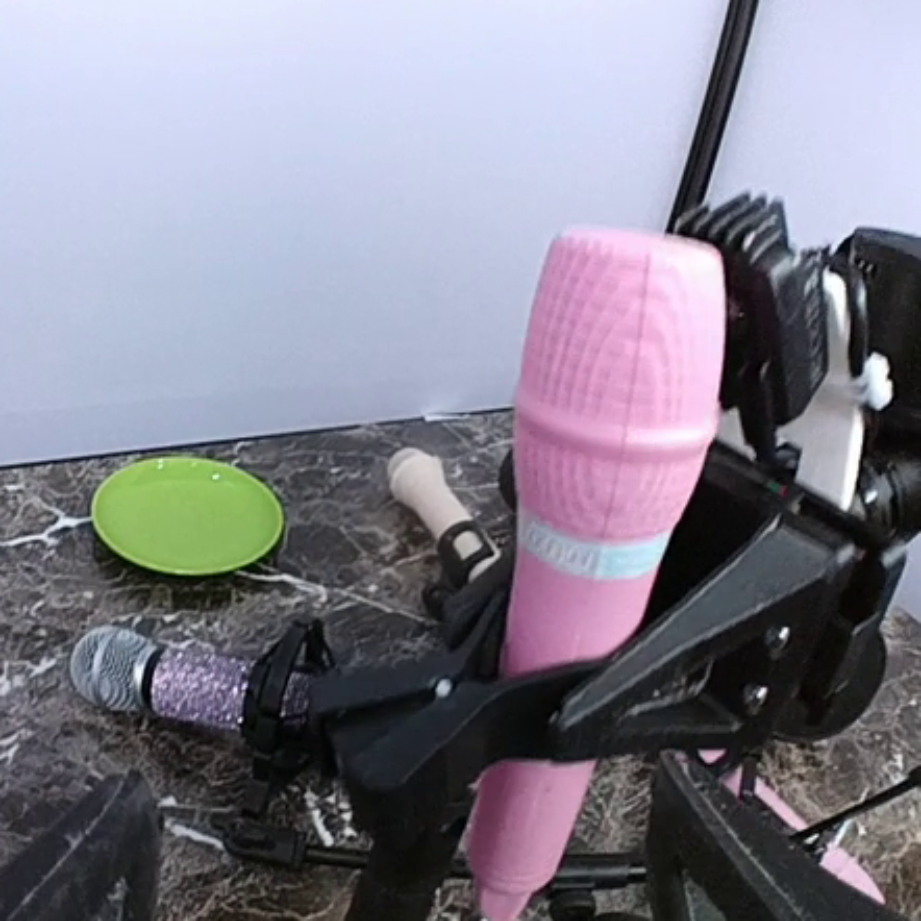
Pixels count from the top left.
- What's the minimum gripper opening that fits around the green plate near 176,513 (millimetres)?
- 149 millimetres, roughly.
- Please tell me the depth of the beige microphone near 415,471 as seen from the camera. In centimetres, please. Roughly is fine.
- Roughly 62 centimetres from the viewpoint.
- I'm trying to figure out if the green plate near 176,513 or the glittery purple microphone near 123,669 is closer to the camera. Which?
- Pretty sure it's the glittery purple microphone.
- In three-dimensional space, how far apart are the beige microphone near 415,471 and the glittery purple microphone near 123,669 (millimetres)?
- It comes to 326 millimetres.
